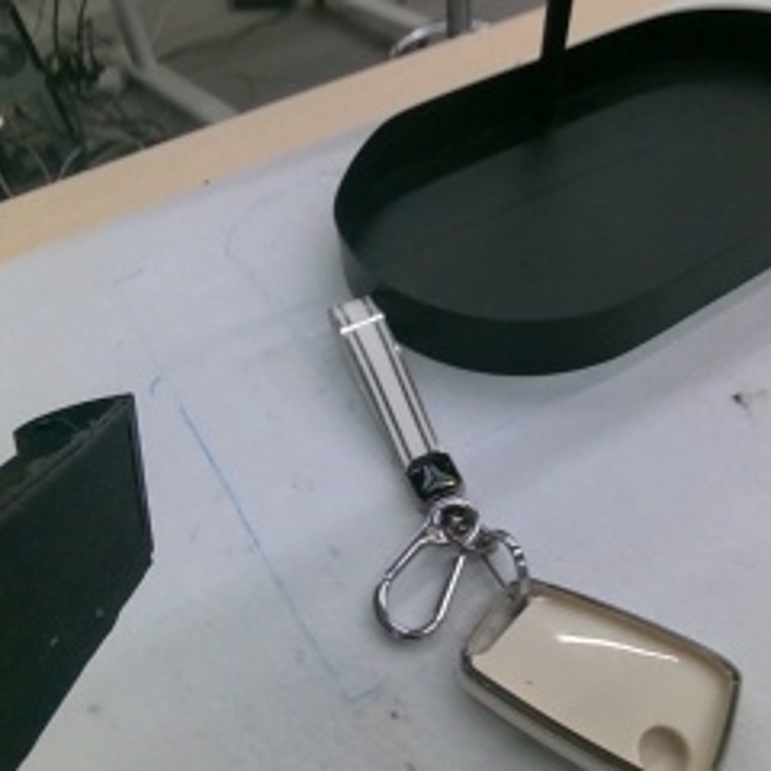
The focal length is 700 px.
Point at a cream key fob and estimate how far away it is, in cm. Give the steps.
Location: (599, 682)
Opposite edges: (470, 636), (727, 738)
Apparent span = √((727 - 470)² + (738 - 636)²) = 277 px
Physical span ≈ 6.7 cm
Depth = focal length × physical span / apparent span = 700 × 6.7 / 277 = 16.9 cm
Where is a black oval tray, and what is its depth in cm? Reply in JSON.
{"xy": [576, 197], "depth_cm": 32.9}
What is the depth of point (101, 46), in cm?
184.7
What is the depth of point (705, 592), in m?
0.21
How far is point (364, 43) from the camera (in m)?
1.88
